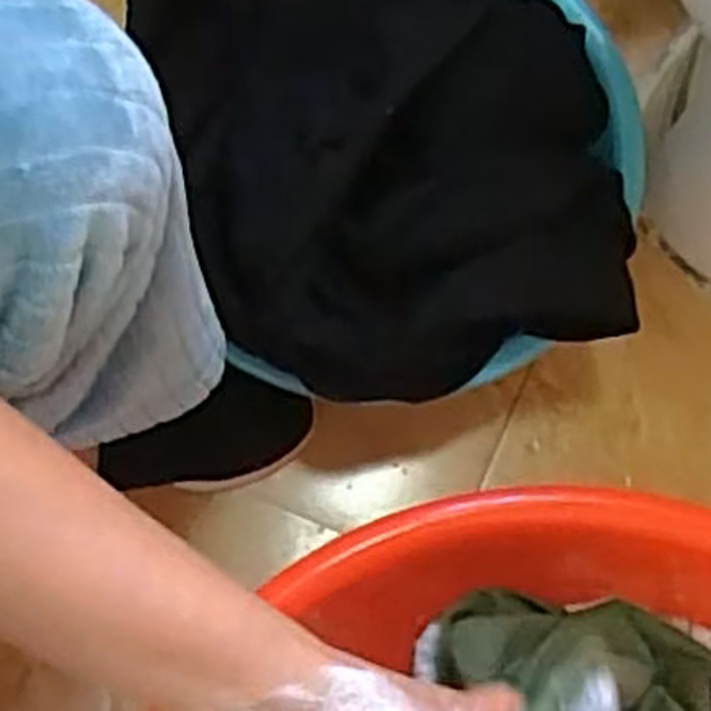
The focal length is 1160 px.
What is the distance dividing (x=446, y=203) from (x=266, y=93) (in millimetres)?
122

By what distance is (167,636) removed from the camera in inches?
15.42

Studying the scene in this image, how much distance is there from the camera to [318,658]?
41.5 cm

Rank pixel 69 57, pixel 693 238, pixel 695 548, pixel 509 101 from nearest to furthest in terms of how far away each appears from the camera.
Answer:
pixel 69 57
pixel 695 548
pixel 509 101
pixel 693 238

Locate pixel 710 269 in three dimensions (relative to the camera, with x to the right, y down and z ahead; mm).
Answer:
(257, -62, 855)

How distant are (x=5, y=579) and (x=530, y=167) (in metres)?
0.437

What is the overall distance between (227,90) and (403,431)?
0.294 m

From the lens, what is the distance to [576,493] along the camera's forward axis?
0.653 m

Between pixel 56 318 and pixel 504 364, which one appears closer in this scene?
pixel 56 318

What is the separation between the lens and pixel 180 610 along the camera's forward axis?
0.394 meters

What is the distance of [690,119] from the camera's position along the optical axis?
786mm

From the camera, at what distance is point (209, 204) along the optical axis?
658mm

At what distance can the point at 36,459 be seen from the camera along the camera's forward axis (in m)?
0.384

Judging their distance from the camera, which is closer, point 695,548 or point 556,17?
point 695,548

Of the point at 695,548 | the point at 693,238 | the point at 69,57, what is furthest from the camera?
the point at 693,238

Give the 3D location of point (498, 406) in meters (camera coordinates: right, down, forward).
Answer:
(0.103, 0.037, 0.843)

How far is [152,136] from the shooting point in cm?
40.0

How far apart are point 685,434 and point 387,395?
0.816 feet

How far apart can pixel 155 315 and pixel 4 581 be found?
0.177m

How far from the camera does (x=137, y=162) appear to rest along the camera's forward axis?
1.276 feet

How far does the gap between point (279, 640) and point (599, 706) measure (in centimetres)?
16.7

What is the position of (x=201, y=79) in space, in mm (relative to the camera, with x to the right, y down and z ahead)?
(-88, -158, 669)
